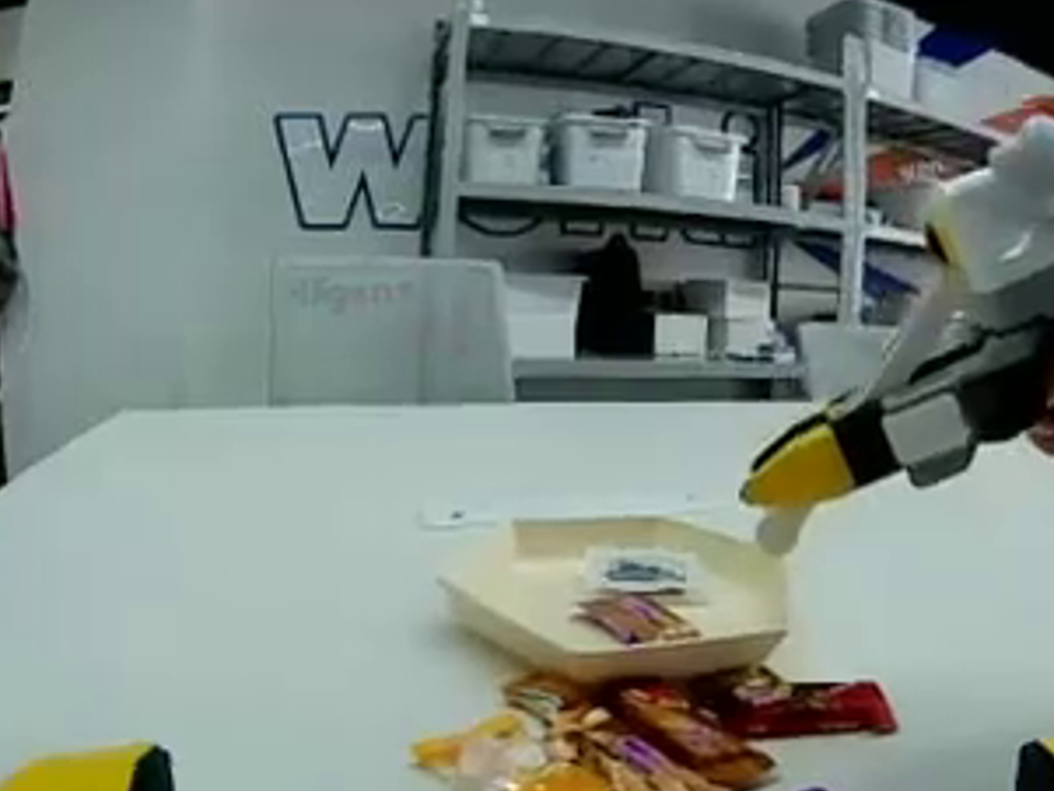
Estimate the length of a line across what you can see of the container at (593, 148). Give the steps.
Real size ~ 31.3 cm
Edges: (551, 154), (646, 154)
Size in the image = 646 - 551 = 95 px
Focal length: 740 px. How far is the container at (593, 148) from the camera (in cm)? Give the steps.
Depth = focal length * real size / size in the image = 740 * 31.3 / 95 = 243.8 cm
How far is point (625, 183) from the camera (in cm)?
235.8
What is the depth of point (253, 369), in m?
2.595
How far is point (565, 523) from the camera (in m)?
0.523
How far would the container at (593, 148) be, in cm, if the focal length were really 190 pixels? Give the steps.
Depth = focal length * real size / size in the image = 190 * 31.3 / 95 = 62.6 cm
